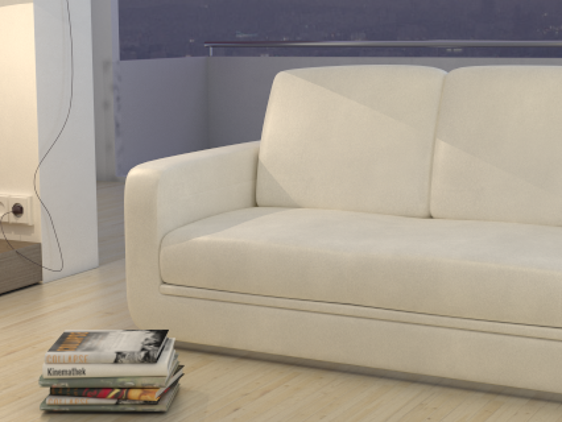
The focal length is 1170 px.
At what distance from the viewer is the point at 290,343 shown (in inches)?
135

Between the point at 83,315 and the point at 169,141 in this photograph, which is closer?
the point at 83,315

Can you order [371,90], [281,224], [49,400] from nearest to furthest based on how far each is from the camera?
[49,400] → [281,224] → [371,90]

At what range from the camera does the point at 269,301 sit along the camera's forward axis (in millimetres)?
3445

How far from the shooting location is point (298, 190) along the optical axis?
3966 millimetres

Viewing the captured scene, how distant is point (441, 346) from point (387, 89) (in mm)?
1031

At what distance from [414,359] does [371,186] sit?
0.77 metres

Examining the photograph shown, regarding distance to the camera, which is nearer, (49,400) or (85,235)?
(49,400)

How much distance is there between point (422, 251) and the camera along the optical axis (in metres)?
3.22

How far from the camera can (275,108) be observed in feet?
13.3

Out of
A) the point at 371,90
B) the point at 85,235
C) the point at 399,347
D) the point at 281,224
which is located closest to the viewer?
the point at 399,347

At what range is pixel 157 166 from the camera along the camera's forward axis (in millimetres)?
3643

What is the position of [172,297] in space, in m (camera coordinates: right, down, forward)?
(-0.33, 0.26, 3.62)

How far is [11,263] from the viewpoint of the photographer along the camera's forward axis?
443 cm

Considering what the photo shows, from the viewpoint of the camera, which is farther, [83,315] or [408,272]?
[83,315]

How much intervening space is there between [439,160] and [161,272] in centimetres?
95

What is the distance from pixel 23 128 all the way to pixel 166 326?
1.30m

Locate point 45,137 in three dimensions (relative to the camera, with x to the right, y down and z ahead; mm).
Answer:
(-913, -285, 4553)

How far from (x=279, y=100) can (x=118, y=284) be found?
1049mm

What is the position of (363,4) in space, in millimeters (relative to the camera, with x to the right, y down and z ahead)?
(794, -1987, 11164)

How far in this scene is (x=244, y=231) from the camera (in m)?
3.53

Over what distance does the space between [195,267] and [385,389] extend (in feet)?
2.32

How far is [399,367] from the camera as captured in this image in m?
3.27
